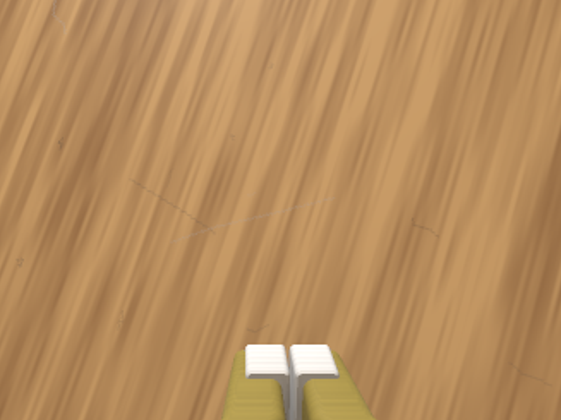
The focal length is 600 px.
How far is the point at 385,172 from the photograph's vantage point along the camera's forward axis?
0.149m

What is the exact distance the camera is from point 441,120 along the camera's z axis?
0.499 feet

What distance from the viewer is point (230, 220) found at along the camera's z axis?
14.8cm

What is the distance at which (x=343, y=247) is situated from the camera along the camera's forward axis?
0.145m

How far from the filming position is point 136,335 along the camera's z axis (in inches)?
5.58

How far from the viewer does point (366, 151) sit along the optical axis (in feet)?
0.495

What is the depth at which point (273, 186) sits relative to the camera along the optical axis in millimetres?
150

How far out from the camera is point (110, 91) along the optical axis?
0.519 ft

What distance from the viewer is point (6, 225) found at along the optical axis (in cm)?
15.0
